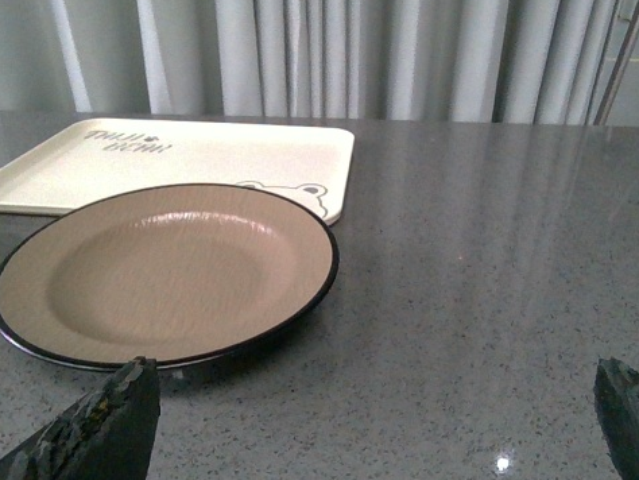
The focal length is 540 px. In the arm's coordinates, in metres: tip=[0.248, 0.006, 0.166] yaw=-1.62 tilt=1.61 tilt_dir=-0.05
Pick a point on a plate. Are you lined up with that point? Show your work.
Plate: pixel (179, 274)
Where the gripper would land, going straight down: below the picture
Gap right in the picture: about -0.119 m
Gap up in the picture: about 0.265 m
Picture right, in the arm's axes = (cos(yaw), sin(yaw)) = (cos(-1.62), sin(-1.62)) = (-0.049, -0.999)
Picture up, in the arm's axes = (-sin(yaw), cos(yaw)) = (0.999, -0.049)
Move = gap right * picture right + gap up * picture up = -0.119 * (-0.049, -0.999) + 0.265 * (0.999, -0.049) = (0.271, 0.106) m
Goal = tip + move = (0.248, 0.006) + (0.271, 0.106) = (0.519, 0.112) m
Length of the move = sqrt(0.271^2 + 0.106^2) = 0.291 m
Lined up (within 0.02 m)? 0.291 >= 0.02, so no
